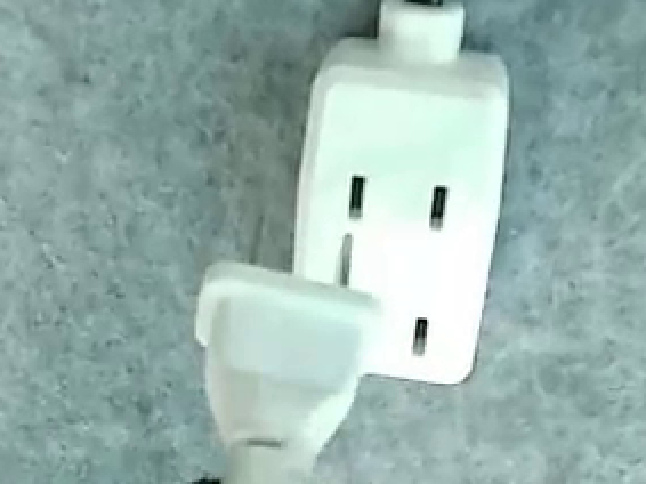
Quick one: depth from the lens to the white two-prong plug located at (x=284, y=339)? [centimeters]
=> Approximately 13.9 centimeters
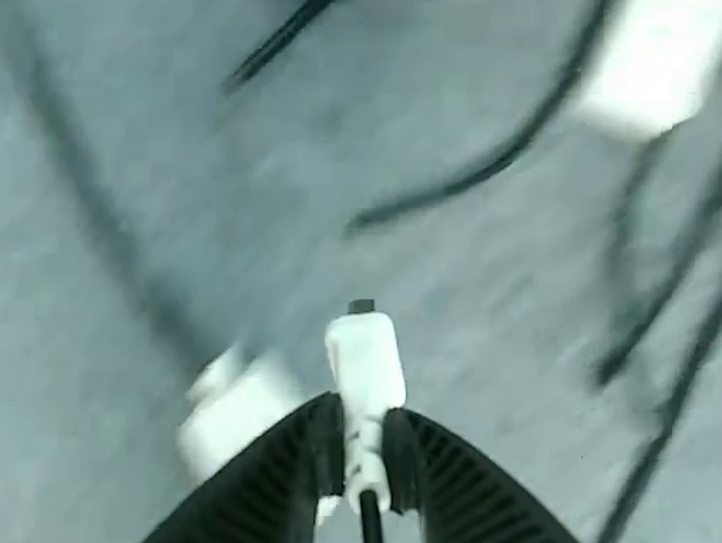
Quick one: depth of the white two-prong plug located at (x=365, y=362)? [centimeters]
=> Approximately 13.0 centimeters
